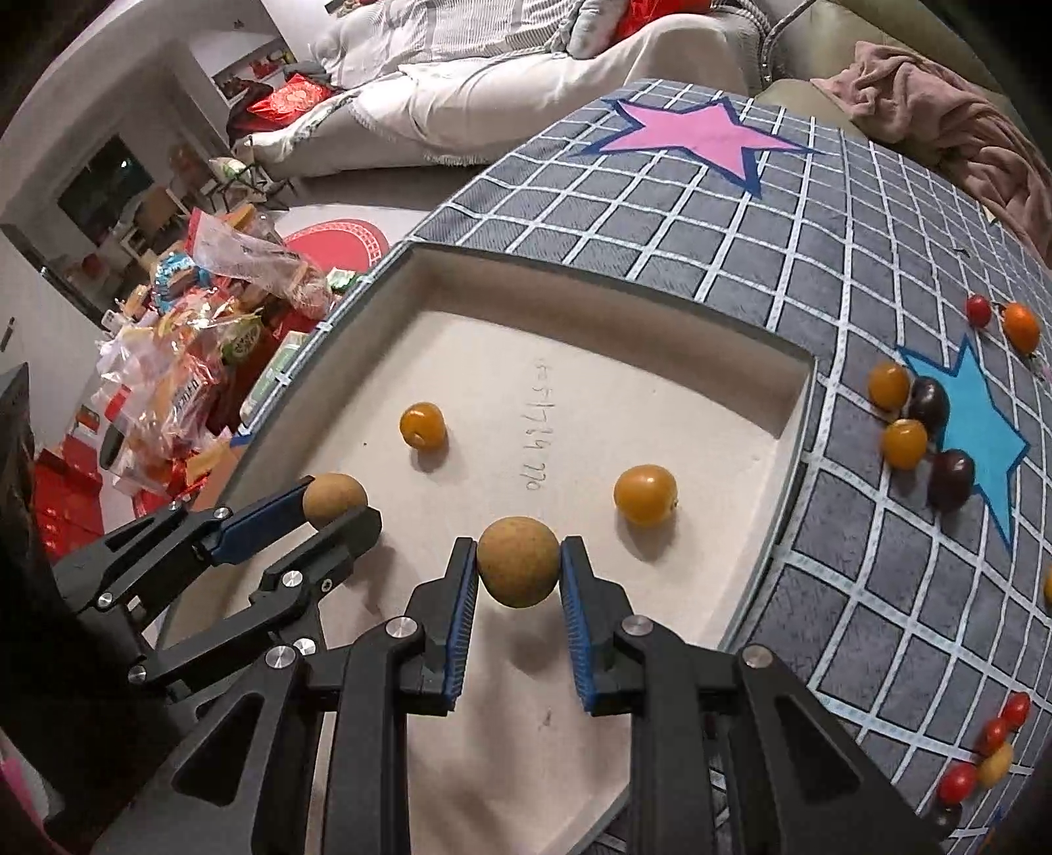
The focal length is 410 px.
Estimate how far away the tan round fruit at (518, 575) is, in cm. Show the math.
Physical span ≈ 2.7 cm
Edges: (518, 516), (518, 607)
Span in pixels = 607 - 516 = 91 px
Depth = focal length × physical span / span in pixels = 410 × 2.7 / 91 = 12.2 cm
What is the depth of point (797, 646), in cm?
10.8
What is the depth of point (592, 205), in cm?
22.9
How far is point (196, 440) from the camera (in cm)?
43.1
